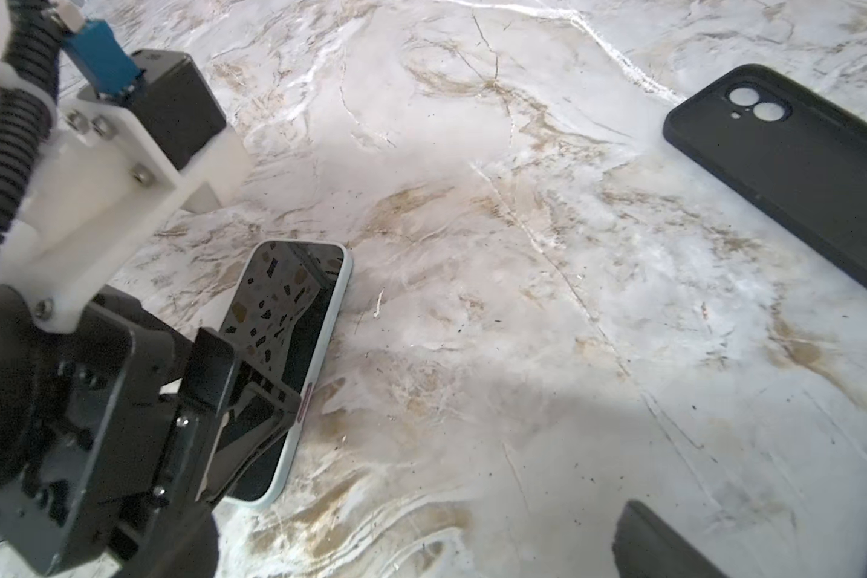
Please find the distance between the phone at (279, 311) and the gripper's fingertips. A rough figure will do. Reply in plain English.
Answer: The phone at (279, 311) sits 18 cm from the gripper's fingertips.
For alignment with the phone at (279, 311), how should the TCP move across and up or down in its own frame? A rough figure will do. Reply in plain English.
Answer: To line the gripper up with the phone at (279, 311) in its own frame, it should move 8 cm left and 4 cm down.
